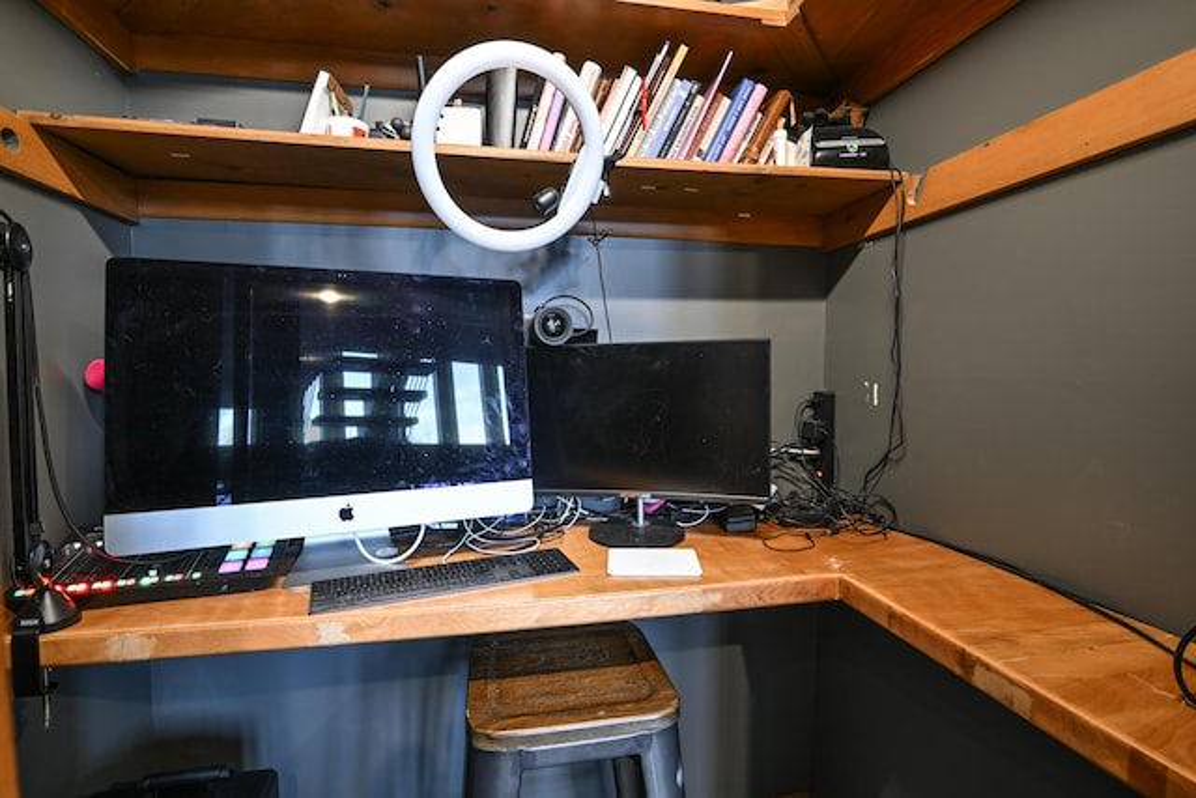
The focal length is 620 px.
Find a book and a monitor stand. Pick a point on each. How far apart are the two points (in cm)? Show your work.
Book: at (645, 98), depth ≈ 113.8 cm
Monitor stand: at (341, 557), depth ≈ 101.2 cm
Offset in the image plane ≈ 94.9 cm
Depth offset = 113.8 − 101.2 = 12.6 cm
Distance = √(offset in the image plane² + depth offset²) = √(94.9² + 12.6²) = 95.7 cm
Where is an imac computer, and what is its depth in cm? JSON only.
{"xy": [305, 404], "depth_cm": 94.0}
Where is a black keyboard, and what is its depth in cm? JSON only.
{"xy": [434, 580], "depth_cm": 91.2}
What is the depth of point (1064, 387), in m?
0.902
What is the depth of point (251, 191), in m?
1.201
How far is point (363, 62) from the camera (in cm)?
121.9
